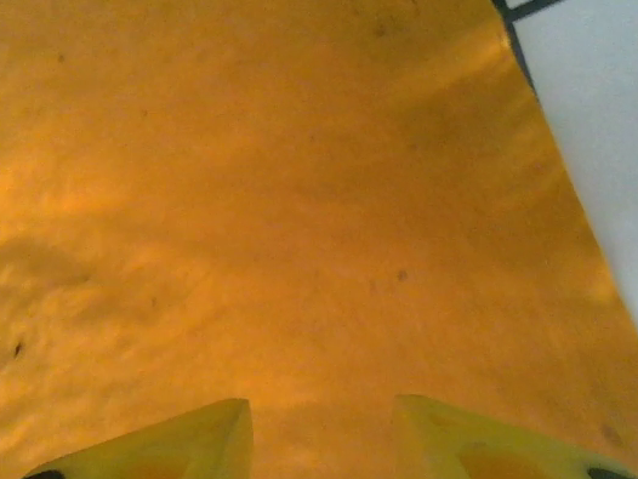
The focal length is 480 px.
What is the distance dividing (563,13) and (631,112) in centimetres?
3.1

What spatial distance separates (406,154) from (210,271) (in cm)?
8.1

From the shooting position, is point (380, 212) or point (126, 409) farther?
point (126, 409)

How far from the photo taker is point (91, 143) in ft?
0.620

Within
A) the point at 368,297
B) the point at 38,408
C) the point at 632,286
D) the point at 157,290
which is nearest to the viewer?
the point at 632,286

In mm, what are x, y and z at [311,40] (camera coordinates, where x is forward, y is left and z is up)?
(152, 3, 63)

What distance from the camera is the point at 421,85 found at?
141mm

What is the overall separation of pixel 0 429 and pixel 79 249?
10.8cm

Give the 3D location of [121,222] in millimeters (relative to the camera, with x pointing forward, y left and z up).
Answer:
(187, 77, 7)

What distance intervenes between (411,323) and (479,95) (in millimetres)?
69

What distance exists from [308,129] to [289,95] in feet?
0.044

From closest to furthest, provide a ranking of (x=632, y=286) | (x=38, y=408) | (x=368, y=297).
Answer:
(x=632, y=286)
(x=368, y=297)
(x=38, y=408)

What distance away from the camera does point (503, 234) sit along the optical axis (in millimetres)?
135

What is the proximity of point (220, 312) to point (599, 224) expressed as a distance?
12.3 cm

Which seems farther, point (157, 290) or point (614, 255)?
point (157, 290)

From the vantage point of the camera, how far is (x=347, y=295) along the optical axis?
154 millimetres

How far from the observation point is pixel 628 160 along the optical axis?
123 mm

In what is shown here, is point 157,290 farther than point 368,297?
Yes

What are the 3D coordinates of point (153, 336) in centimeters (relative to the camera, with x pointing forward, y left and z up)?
(18.5, 6.5, -3.8)

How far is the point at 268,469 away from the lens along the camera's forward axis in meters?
0.169

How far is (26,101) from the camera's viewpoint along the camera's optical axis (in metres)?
0.203

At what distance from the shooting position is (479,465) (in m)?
0.071

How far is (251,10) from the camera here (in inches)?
6.29
